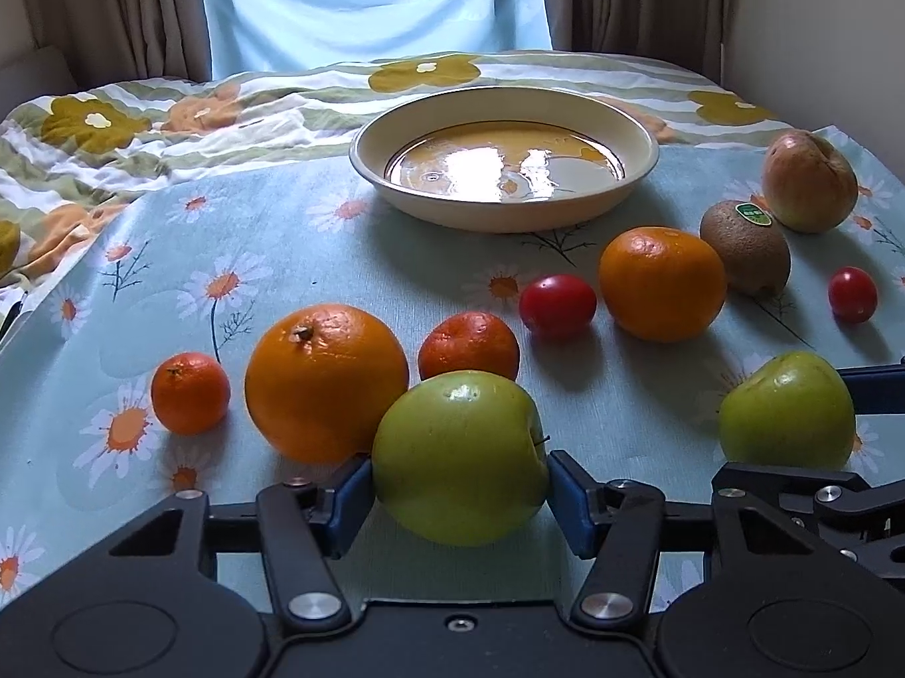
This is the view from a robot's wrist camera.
Judging by eye, the green apple @ (459, 456) is 122mm from the camera.
The green apple @ (459, 456) has a width of 47mm.
In the comparison between the large orange @ (323, 378) and the sticker, the closer to the camera is the large orange.
In camera coordinates, the daisy-print cloth @ (54, 450) has a depth of 185mm.
